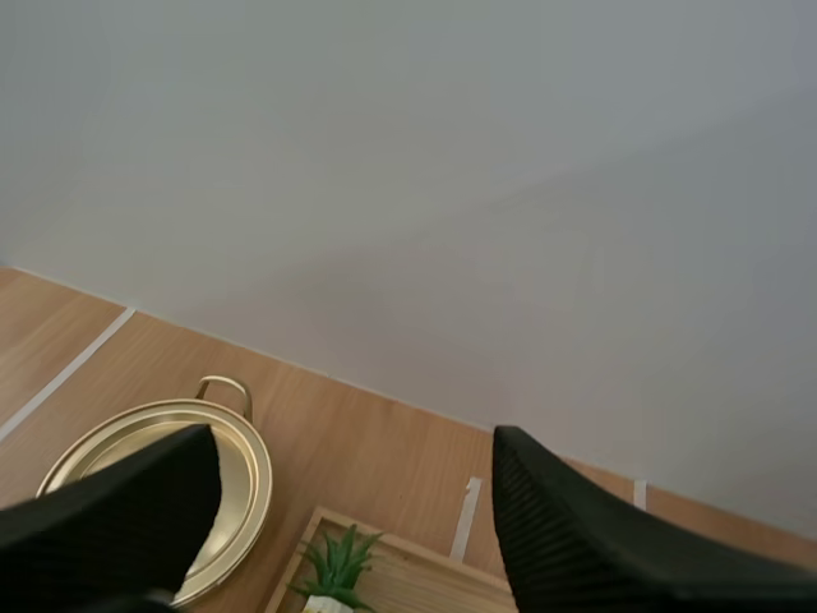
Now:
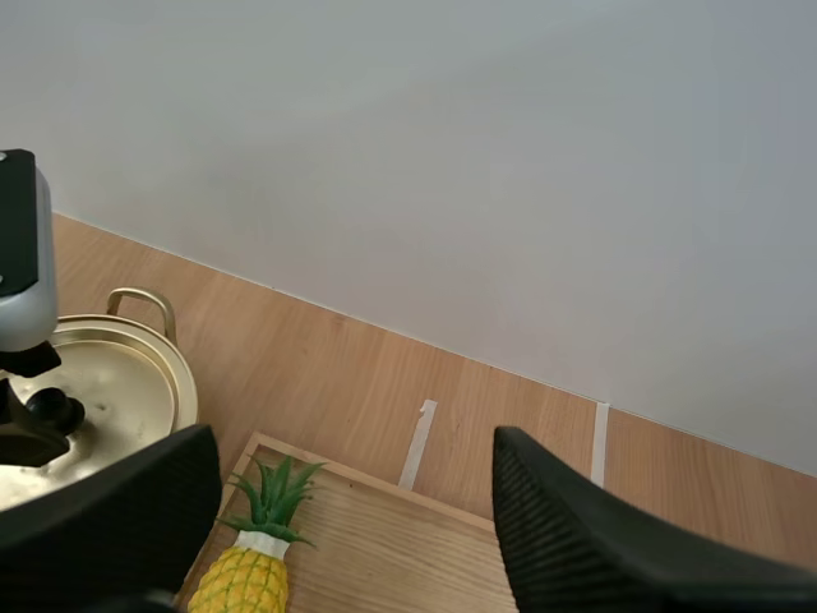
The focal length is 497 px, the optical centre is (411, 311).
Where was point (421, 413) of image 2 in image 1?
[468, 490]
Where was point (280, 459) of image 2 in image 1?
[343, 533]
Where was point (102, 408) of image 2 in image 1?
hidden
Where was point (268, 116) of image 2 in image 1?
[338, 234]
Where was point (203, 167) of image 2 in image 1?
[279, 274]
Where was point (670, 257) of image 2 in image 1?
[685, 340]
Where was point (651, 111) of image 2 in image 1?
[652, 224]
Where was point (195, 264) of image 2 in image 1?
[262, 356]
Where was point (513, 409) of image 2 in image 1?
hidden
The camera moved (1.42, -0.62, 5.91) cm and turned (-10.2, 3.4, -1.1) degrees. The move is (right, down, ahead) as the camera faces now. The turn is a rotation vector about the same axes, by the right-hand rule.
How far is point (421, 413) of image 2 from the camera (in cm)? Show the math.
Same point in image 1: (468, 490)
Lens distortion: small
Corrected for the turn = (468, 490) rotated by (10.2, -3.4, 1.1) degrees = (434, 395)
Shift in y = 395 - 413 = -18 px
Pixels from centre = 395 - 311 = 84 px
Depth = (focal length × move down - pixels from centre × move ahead) / shift = (497 × (-0.62) - 84 × 5.91) / (-18) = (-308.14 - 496.44) / (-18) = -804.58 / (-18) = 44.7 cm
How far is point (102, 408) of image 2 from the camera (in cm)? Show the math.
Same point in image 1: hidden, so can't triangulate
Estimated depth ≈ 34.0 cm
